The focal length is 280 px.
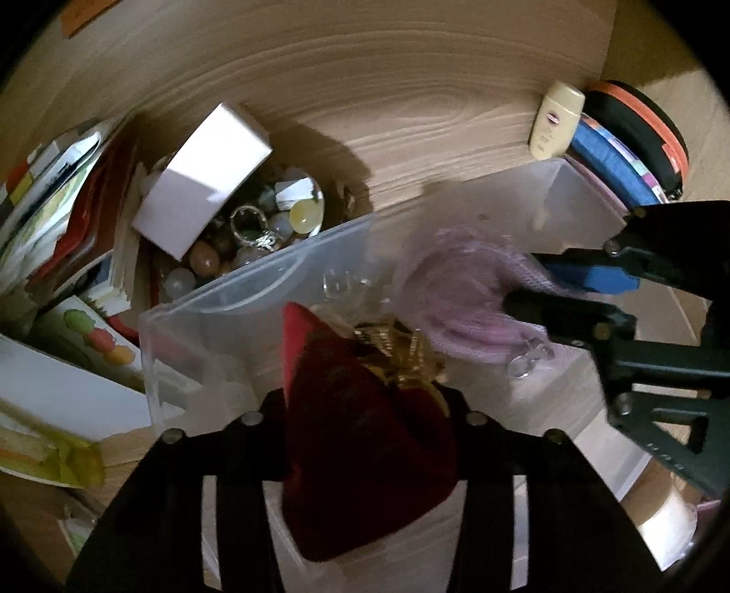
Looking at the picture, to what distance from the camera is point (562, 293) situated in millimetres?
97

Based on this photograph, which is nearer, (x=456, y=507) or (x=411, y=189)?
(x=456, y=507)

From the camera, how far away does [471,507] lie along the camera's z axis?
0.04 m

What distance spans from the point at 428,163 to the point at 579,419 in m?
0.24

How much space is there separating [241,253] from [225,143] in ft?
0.18

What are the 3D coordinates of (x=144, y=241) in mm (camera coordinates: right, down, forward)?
(-117, -28, 113)

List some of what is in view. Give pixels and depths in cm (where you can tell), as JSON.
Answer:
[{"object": "white box", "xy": [205, 169], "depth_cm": 9.8}, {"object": "gold tie", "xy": [397, 351]}, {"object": "cream bottle", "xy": [555, 119], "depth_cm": 19.1}]

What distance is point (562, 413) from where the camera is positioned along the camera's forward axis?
0.13 meters

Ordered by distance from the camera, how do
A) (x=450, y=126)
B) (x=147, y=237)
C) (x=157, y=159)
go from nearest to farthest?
(x=147, y=237) < (x=157, y=159) < (x=450, y=126)

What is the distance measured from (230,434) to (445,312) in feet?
0.33

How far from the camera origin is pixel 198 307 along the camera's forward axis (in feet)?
0.36

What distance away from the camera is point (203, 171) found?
0.10m

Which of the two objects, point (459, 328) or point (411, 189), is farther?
point (411, 189)

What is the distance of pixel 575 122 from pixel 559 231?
5.68 inches

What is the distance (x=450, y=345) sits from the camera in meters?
0.14

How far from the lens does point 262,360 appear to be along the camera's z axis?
0.16 m

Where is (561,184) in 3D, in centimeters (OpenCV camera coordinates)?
(13.1, -7.4, 14.2)

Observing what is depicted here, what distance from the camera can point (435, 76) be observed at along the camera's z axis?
0.546ft
